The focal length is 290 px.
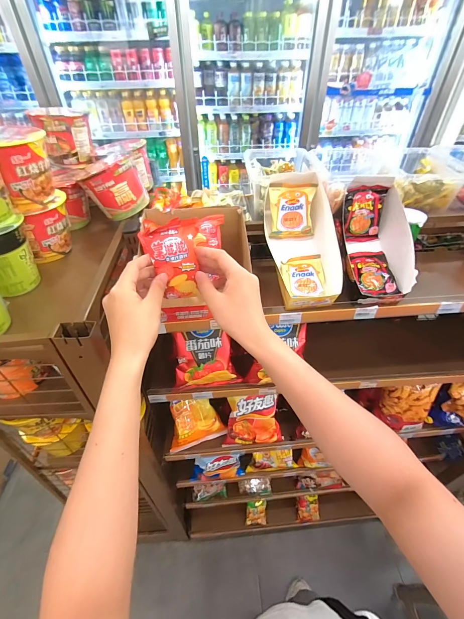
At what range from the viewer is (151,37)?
1.411 meters

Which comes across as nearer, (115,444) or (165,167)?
(115,444)

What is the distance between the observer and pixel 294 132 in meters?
1.883

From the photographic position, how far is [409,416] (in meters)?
0.741

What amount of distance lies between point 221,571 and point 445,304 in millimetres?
1453

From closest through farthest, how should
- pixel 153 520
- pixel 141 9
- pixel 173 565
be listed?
pixel 153 520 < pixel 173 565 < pixel 141 9

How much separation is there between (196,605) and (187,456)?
3.098ft

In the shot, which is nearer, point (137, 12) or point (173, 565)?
point (173, 565)

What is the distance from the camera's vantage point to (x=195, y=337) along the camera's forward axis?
0.613 meters

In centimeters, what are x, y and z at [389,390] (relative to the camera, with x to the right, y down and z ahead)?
(40.5, 20.9, 73.5)

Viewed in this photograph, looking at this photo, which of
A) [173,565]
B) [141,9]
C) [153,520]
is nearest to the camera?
[153,520]

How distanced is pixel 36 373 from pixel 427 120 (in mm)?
2371

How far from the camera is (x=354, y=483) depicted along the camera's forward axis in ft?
1.104

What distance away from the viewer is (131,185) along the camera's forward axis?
0.634 m

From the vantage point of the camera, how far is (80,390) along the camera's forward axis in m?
0.460

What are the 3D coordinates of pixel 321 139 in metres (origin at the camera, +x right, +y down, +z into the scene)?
(0.632, -1.195, 2.012)

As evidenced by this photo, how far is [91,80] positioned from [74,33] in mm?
195

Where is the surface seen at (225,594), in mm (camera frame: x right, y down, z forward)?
(-29, 1228, 1232)

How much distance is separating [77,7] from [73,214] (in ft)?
5.361

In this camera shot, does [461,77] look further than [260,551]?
Yes

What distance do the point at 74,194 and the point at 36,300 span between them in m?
0.262

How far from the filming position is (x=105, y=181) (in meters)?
0.585

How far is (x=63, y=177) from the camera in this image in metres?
0.656
